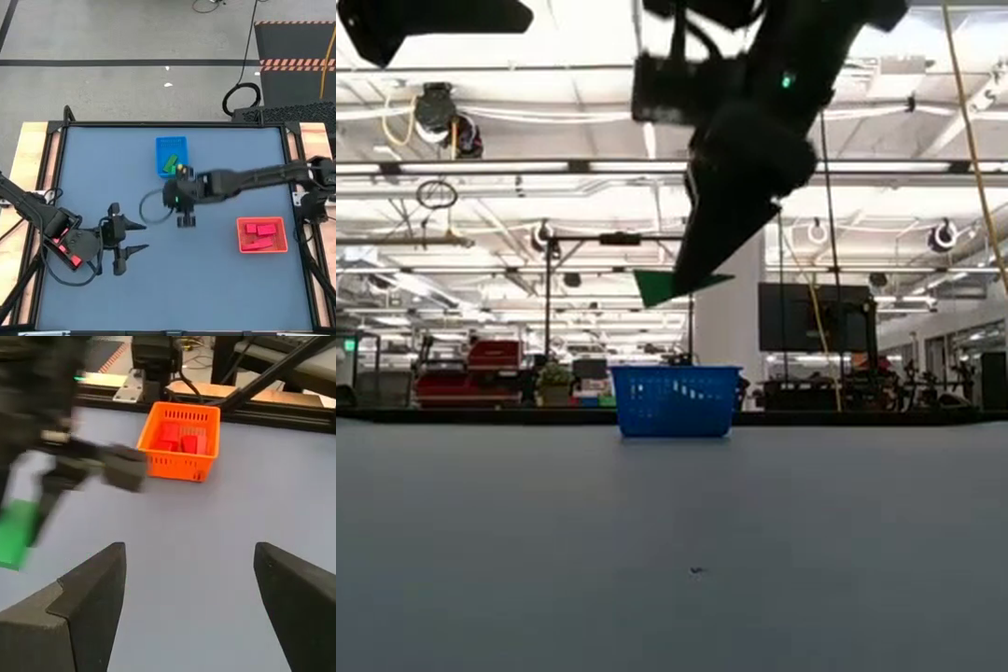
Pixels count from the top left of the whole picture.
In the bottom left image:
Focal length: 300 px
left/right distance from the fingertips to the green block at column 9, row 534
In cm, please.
Left 13.1 cm.
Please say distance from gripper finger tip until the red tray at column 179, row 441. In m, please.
0.428 m.
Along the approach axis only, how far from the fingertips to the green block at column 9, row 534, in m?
0.117 m.
